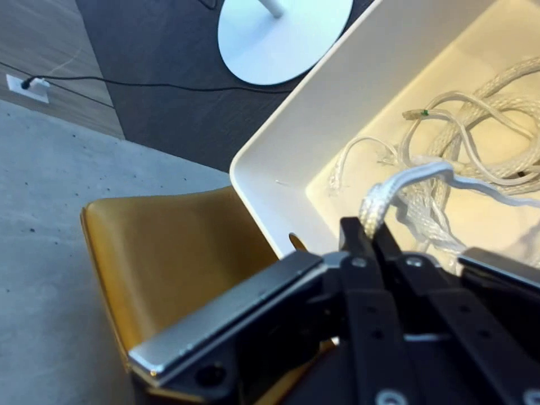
Let me know the depth of point (172, 116).
~192.5 cm
Estimate depth: point (364, 32).
~43.4 cm
Give me the depth of point (385, 388).
~7.1 cm
depth from camera for point (190, 40)
~194.0 cm
How far away does point (205, 360) sit from the point where this was shot?
~9.1 cm
Is it the case that point (29, 67) is closer to the camera than point (442, 228)? Write 1 for yes and 0 for no.
0
Checking: how far is point (190, 40) from point (172, 116)?
~36.6 cm
Tell me how far it is between point (364, 32) and point (442, 228).
~23.9 cm
